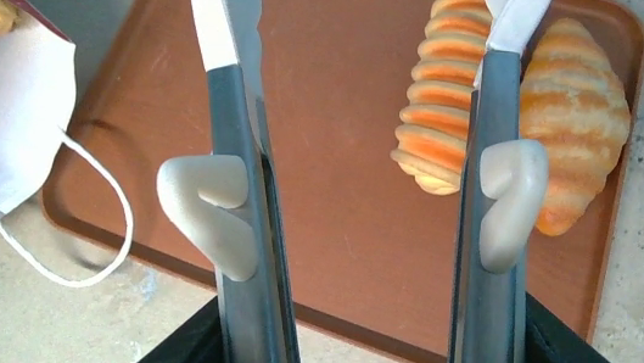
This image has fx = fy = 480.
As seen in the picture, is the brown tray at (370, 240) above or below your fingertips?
In the picture, the brown tray at (370, 240) is above the fingertips.

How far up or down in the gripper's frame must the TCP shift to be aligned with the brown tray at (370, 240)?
Shift 4.9 in down.

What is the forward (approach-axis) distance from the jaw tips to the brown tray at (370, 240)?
About 6.9 in, forward only.

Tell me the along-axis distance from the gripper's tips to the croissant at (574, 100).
The croissant at (574, 100): 7.2 in.

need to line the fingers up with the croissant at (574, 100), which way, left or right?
Right, I think.

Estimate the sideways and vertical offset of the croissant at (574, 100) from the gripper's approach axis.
You'd move 4.5 in right and 1.2 in down.

